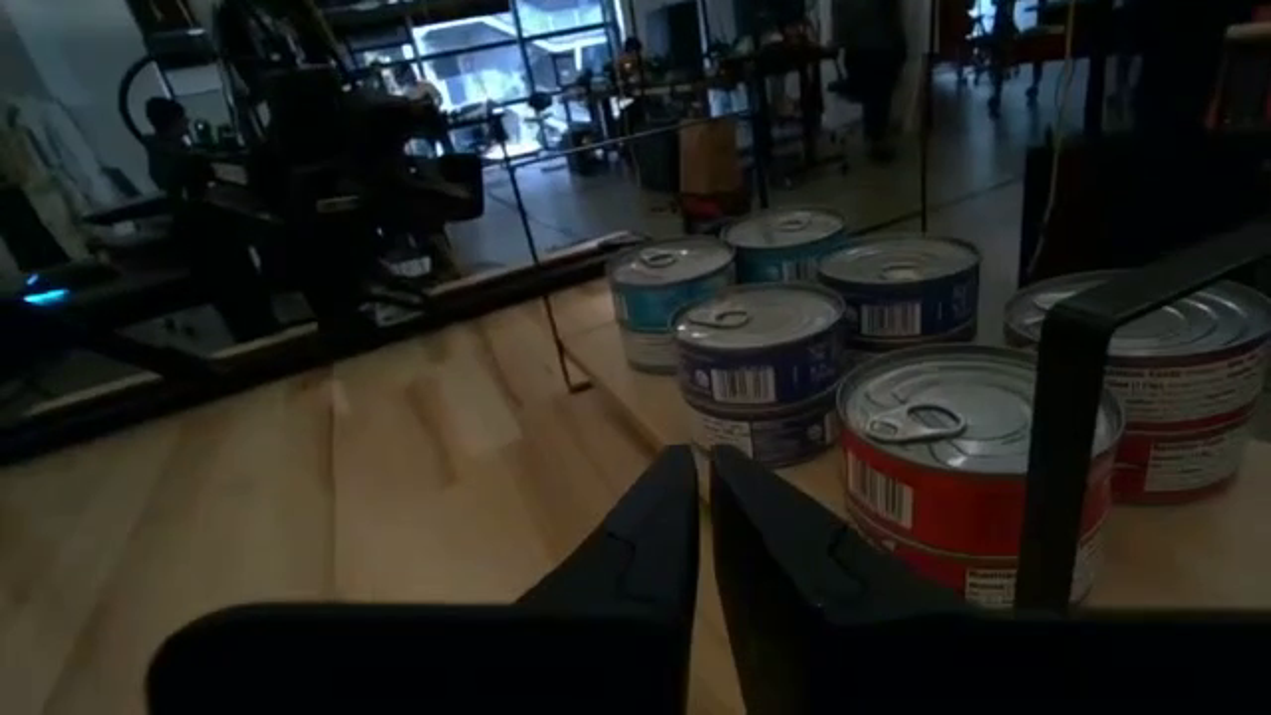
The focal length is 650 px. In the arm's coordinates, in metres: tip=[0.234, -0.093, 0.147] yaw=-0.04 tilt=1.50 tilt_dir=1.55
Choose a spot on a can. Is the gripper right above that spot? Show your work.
Can: at (1184, 374)
Spot straight below the gripper: below the image
Error right in the image: about 0.166 m
Error up in the image: about 0.106 m
Image right, in the arm's axes = (cos(yaw), sin(yaw)) = (cos(-0.04), sin(-0.04)) = (0.999, -0.040)
Image up, in the arm's axes = (-sin(yaw), cos(yaw)) = (0.040, 0.999)
Move = error right * image right + error up * image up = 0.166 * (0.999, -0.040) + 0.106 * (0.040, 0.999) = (0.170, 0.099) m
Target = tip + move = (0.234, -0.093) + (0.170, 0.099) = (0.404, 0.006) m
Length of the move = sqrt(0.170^2 + 0.099^2) = 0.197 m
Lined up (within 0.02 m)? 0.197 >= 0.02, so no
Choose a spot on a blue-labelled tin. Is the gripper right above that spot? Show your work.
Blue-labelled tin: at (761, 334)
Spot straight below the gripper: below the image
Error right in the image: about 0.035 m
Error up in the image: about 0.188 m
Image right, in the arm's axes = (cos(yaw), sin(yaw)) = (cos(-0.04), sin(-0.04)) = (0.999, -0.040)
Image up, in the arm's axes = (-sin(yaw), cos(yaw)) = (0.040, 0.999)
Move = error right * image right + error up * image up = 0.035 * (0.999, -0.040) + 0.188 * (0.040, 0.999) = (0.042, 0.186) m
Target = tip + move = (0.234, -0.093) + (0.042, 0.186) = (0.276, 0.093) m
Length of the move = sqrt(0.042^2 + 0.186^2) = 0.191 m
Lined up (within 0.02 m)? 0.191 >= 0.02, so no
